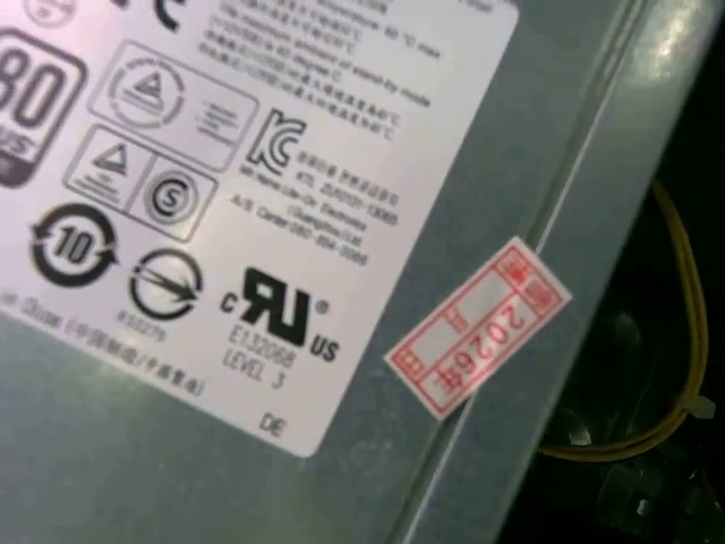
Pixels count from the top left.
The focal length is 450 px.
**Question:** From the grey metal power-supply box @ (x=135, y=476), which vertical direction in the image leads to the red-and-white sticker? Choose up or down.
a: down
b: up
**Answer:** b

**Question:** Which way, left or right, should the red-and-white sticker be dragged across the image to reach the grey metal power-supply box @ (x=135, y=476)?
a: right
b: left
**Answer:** b

